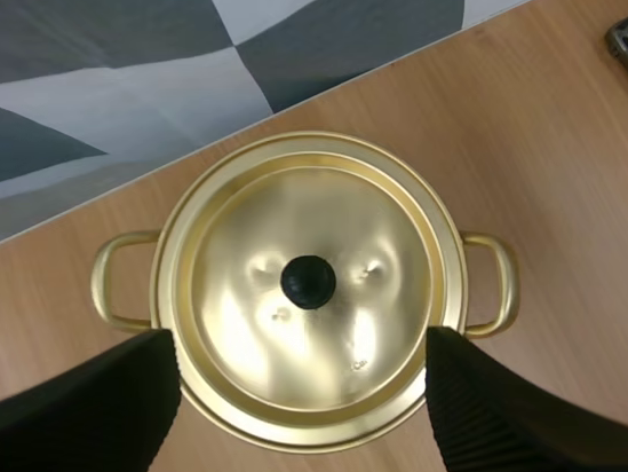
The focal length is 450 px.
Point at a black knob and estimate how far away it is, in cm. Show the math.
Location: (309, 277)
Opposite edges: (289, 262), (327, 300)
Apparent size = sqrt((327 - 289)**2 + (300 - 262)**2) = 54 px
True size ~ 2.9 cm
Distance = focal length * true size / apparent size = 450 * 2.9 / 54 = 24.2 cm
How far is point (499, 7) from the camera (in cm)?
33.5
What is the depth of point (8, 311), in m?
0.325
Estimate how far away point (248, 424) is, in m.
0.237
